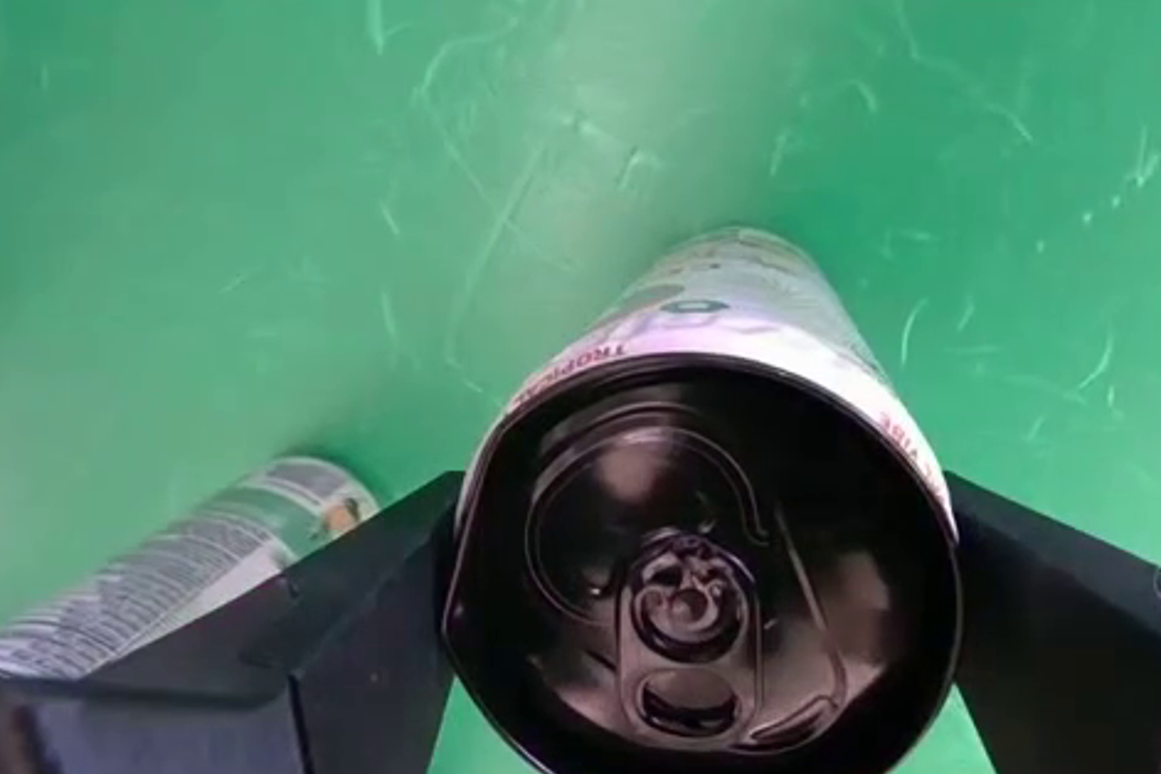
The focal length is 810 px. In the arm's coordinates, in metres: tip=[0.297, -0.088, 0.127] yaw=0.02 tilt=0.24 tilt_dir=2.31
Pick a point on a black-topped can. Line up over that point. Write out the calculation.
Black-topped can: at (703, 600)
Going straight down, the gripper lands at: (718, 519)
Gap right in the picture ≈ 0.000 m
Gap up in the picture ≈ -0.001 m
Picture right, in the arm's axes = (cos(yaw), sin(yaw)) = (cos(0.02), sin(0.02)) = (1.000, 0.020)
Picture up, in the arm's axes = (-sin(yaw), cos(yaw)) = (-0.020, 1.000)
Move = gap right · picture right + gap up · picture up = 0.000 · (1.000, 0.020) + (-0.001) · (-0.020, 1.000) = (0.000, -0.001) m
Goal = tip + move = (0.297, -0.088) + (0.000, -0.001) = (0.297, -0.089) m
Distance to move = √(0.000² + (-0.001)²) = 0.001 m
Lined up already (within 0.02 m)? 0.001 < 0.02, so yes
